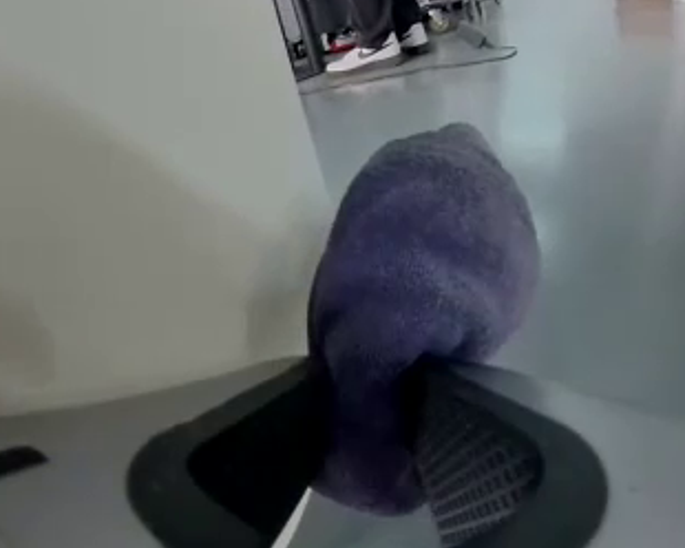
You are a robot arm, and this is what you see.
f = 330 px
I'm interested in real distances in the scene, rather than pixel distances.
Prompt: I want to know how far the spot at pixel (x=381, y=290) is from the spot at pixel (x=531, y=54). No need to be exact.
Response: 107 cm

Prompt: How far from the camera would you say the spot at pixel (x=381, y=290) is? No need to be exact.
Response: 10 cm

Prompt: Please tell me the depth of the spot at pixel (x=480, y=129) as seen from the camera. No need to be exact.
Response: 50 cm

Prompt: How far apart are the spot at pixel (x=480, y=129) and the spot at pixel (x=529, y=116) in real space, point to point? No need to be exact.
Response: 10 cm

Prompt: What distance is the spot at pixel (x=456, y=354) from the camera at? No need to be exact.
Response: 10 cm

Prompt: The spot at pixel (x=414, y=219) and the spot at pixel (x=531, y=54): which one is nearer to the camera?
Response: the spot at pixel (x=414, y=219)

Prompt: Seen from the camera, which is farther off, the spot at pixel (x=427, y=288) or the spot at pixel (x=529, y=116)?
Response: the spot at pixel (x=529, y=116)

